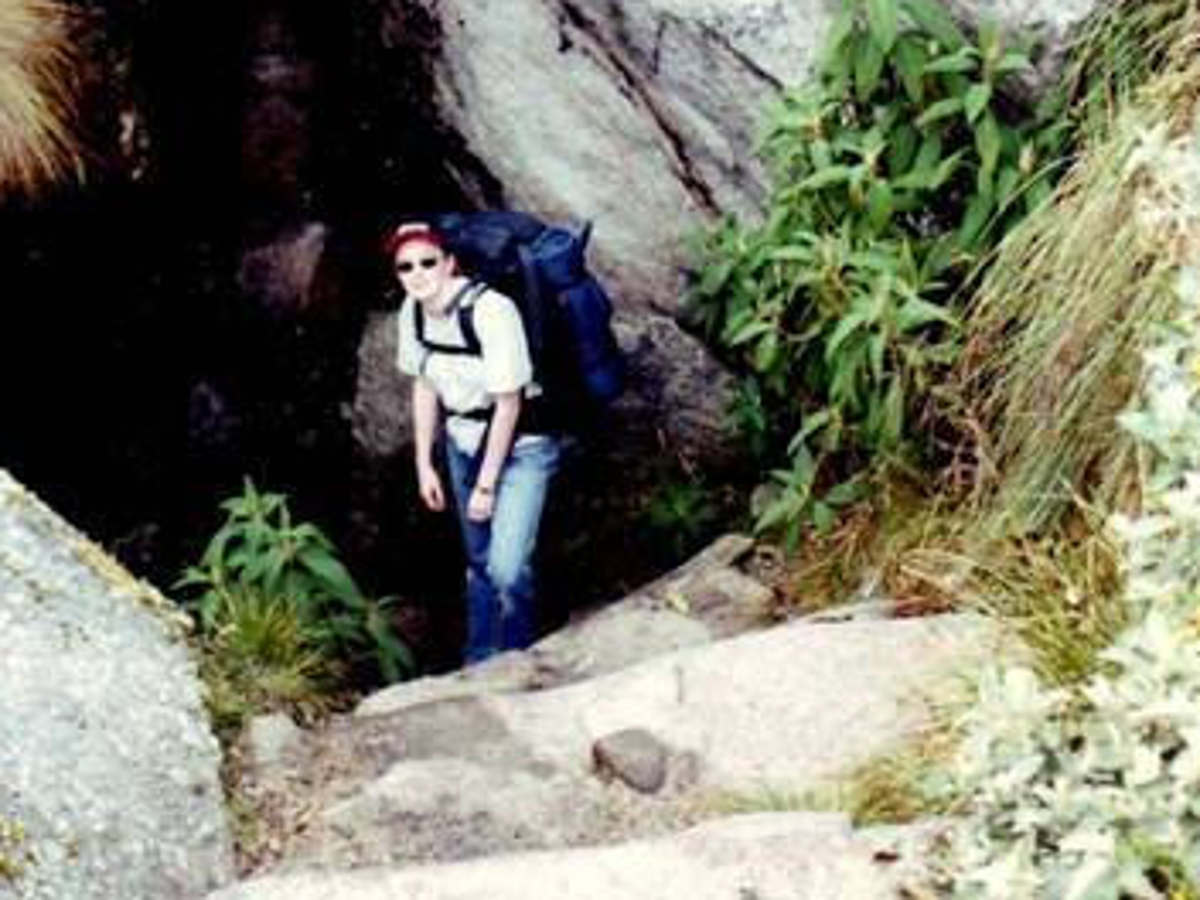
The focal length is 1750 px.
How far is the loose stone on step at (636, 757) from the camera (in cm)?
421.9
